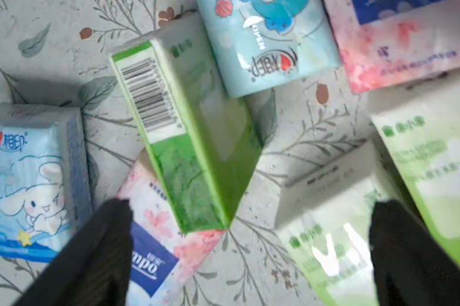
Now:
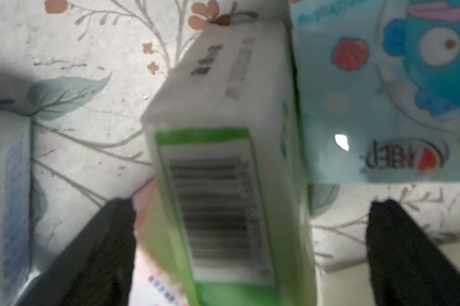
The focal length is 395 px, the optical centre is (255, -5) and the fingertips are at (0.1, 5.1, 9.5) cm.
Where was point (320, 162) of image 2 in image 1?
[229, 80]
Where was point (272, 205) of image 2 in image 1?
[173, 84]
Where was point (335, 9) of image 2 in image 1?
out of view
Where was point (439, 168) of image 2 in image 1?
[294, 66]
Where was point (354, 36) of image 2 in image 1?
out of view
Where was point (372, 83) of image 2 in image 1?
[240, 21]
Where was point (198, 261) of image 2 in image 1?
[148, 128]
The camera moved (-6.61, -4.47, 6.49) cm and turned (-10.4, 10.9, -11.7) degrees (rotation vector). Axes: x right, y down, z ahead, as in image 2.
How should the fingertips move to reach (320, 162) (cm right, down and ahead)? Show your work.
Same point in image 1: (229, 80)
Lens distortion: small
Without the rotation = (229, 80) rotated by (10.4, -10.9, 11.7) degrees = (143, -6)
Shift in x = 143 - 320 = -177 px
Pixels from centre = 143 - 255 = -112 px
Depth = (focal length * move right - pixels from centre * move ahead) / shift = (395 * (-6.61) - (-112) * 6.49) / (-177) = (-2610.95 - (-726.88)) / (-177) = -1884.07 / (-177) = 10.6 cm
Right of the camera ≈ 1.7 cm
Down from the camera ≈ 4.2 cm
Offset = (right, down, depth) - fingertips = (1.7, 4.2, 10.6) - (0.1, 5.1, 9.5) = (1.6, -0.9, 1.1) cm
Would closing now pinch that exact spot? maybe
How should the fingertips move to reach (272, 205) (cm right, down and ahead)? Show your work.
Same point in image 1: (173, 84)
Lens distortion: small
Without the rotation = (173, 84) rotated by (10.4, -10.9, 11.7) degrees = (83, -13)
Shift in y = -13 - 205 = -218 px
Pixels from centre = -13 - (-5) = -8 px
Depth = (focal length * move down - pixels from centre * move ahead) / shift = (395 * (-4.47) - (-8) * 6.49) / (-218) = (-1765.65 - (-51.92)) / (-218) = -1713.73 / (-218) = 7.9 cm
Right of the camera ≈ 0.3 cm
Down from the camera ≈ 3.9 cm
Offset = (right, down, depth) - fingertips = (0.3, 3.9, 7.9) - (0.1, 5.1, 9.5) = (0.2, -1.2, -1.6) cm
Would closing now pinch that exact spot? maybe
